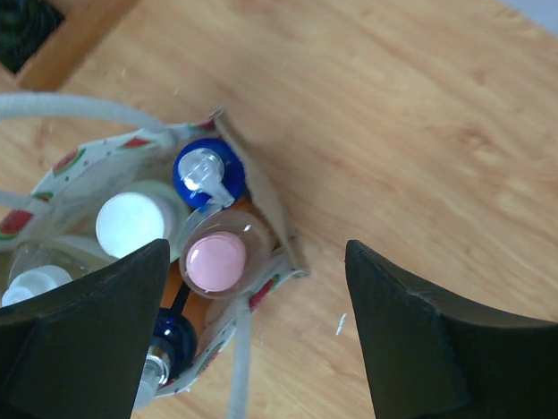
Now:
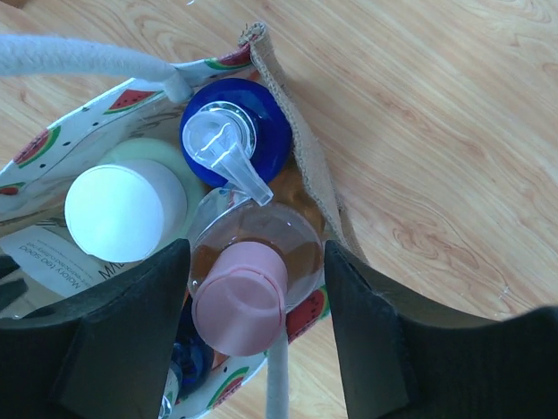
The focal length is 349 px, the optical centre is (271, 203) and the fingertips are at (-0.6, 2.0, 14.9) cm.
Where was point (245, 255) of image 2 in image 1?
[217, 234]
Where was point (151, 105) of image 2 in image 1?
[149, 149]
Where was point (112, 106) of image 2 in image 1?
[122, 145]
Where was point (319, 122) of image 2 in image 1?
[274, 173]
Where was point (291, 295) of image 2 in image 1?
[247, 269]
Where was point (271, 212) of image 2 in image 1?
[234, 214]
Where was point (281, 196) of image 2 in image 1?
[241, 209]
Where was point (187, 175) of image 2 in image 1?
[177, 203]
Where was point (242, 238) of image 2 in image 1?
[216, 230]
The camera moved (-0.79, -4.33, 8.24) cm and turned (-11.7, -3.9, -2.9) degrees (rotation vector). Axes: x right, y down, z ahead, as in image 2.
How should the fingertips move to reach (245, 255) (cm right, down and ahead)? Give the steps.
Same point in image 1: (217, 234)
Lens distortion: small
Corrected for the turn = (217, 234) rotated by (11.7, 3.9, 2.9) degrees = (241, 160)
Shift in y = 160 - 255 = -95 px
Pixels from centre = 160 - 203 = -43 px
Depth = (focal length * move down - pixels from centre * move ahead) / shift = (349 * (-4.33) - (-43) * 8.24) / (-95) = (-1511.17 - (-354.32)) / (-95) = -1156.85 / (-95) = 12.2 cm
Right of the camera = (x - centre x) * depth / focal length = (245 - 271) * 12.2 / 349 = -0.9 cm
Down from the camera = (y - centre y) * depth / focal length = (255 - 203) * 12.2 / 349 = 1.8 cm
From the fingertips = (right, down, depth) - fingertips = (-0.9, 1.8, 12.2) - (-0.6, 2.0, 14.9) = (-0.3, -0.2, -2.7) cm
Between the fingers? no
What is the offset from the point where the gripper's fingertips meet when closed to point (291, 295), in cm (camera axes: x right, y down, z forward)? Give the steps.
Same point in image 1: (247, 269)
Lens distortion: small
Corrected for the turn = (247, 269) rotated by (11.7, 3.9, 2.9) degrees = (270, 196)
Shift in y = 196 - 295 = -99 px
Pixels from centre = 196 - 203 = -7 px
Depth = (focal length * move down - pixels from centre * move ahead) / shift = (349 * (-4.33) - (-7) * 8.24) / (-99) = (-1511.17 - (-57.68)) / (-99) = -1453.49 / (-99) = 14.7 cm
Right of the camera = (x - centre x) * depth / focal length = (291 - 271) * 14.7 / 349 = 0.8 cm
Down from the camera = (y - centre y) * depth / focal length = (295 - 203) * 14.7 / 349 = 3.9 cm
From the fingertips = (right, down, depth) - fingertips = (0.8, 3.9, 14.7) - (-0.6, 2.0, 14.9) = (1.4, 1.9, -0.2) cm
Between the fingers? maybe
